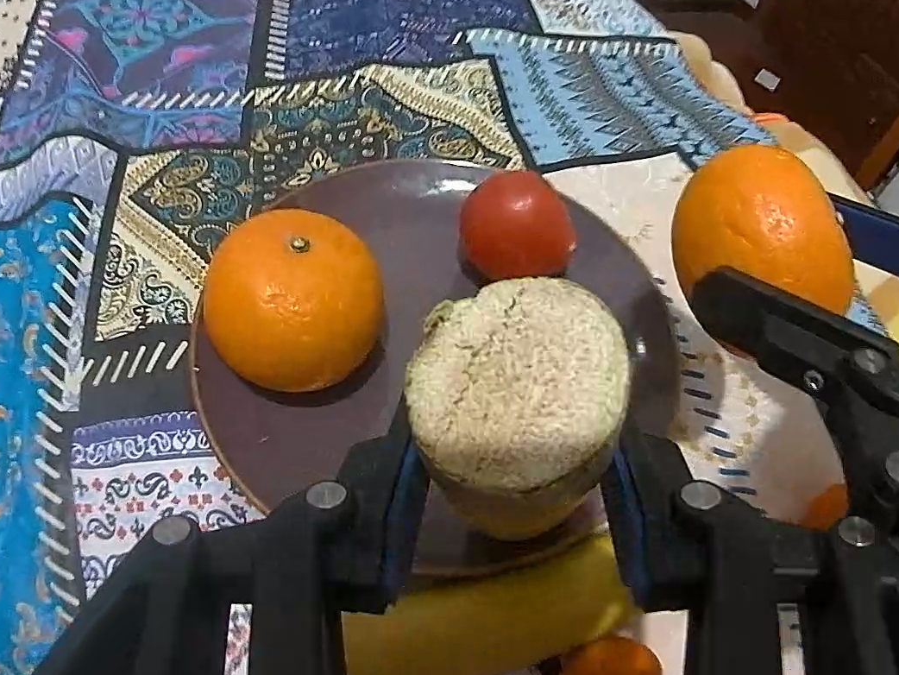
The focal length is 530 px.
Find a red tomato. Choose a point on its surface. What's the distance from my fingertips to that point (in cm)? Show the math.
Where the fingertips would meet: pixel (515, 398), depth ≈ 13.1 cm
Red tomato: pixel (518, 226), depth ≈ 21.4 cm
Ahead = object depth − fingertip depth = 21.4 − 13.1 = 8.3 cm
Right of the fingertips ≈ 0.1 cm
Down from the fingertips ≈ -4.8 cm
Total distance = √(ahead² + right² + down²) = √(8.3² + 0.1² + (-4.8)²) = 9.6 cm
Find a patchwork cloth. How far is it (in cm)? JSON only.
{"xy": [84, 187], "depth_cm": 20.6}
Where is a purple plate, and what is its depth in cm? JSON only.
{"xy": [309, 429], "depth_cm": 17.6}
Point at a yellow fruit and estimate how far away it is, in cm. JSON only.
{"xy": [481, 627], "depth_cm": 13.0}
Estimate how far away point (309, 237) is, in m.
0.170
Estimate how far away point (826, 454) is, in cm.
21.6
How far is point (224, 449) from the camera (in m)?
0.151
